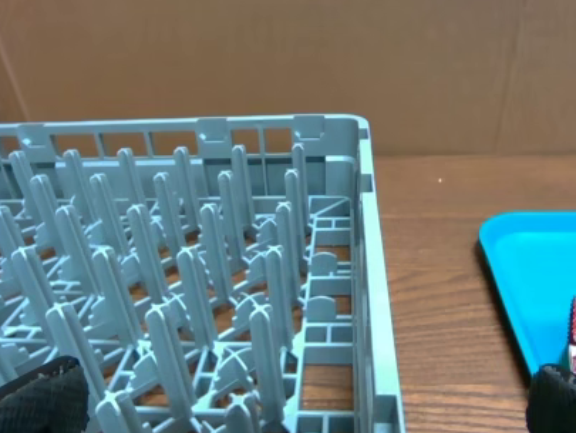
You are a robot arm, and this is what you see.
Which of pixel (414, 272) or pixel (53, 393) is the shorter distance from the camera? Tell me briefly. I'd say pixel (53, 393).
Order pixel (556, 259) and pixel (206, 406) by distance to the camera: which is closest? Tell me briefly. Pretty sure it's pixel (206, 406).
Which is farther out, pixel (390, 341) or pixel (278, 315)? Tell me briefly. Pixel (278, 315) sits farther back.
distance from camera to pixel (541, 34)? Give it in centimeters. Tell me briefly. 51.3 centimeters or so.
